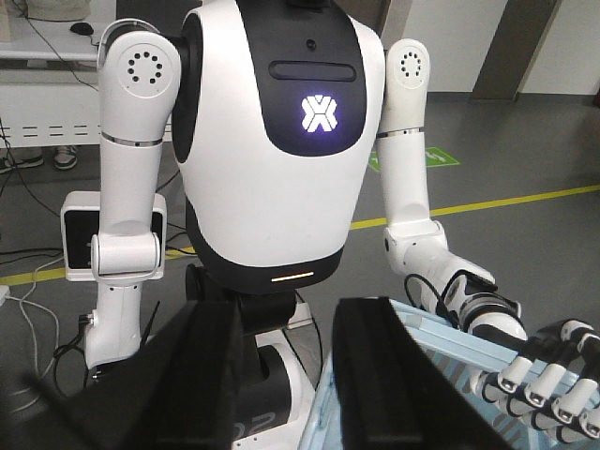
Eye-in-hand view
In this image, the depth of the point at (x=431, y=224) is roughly 81.8 cm.
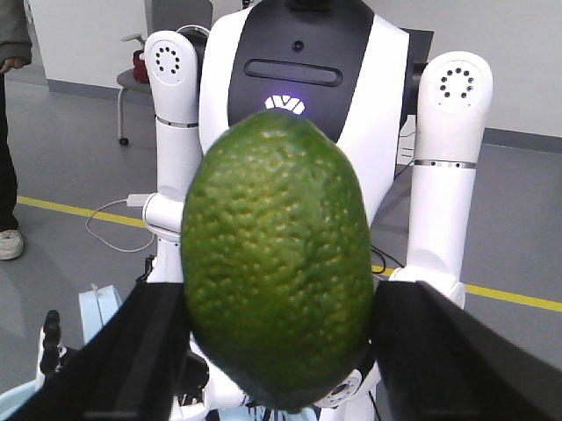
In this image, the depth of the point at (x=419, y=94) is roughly 60.8 cm.
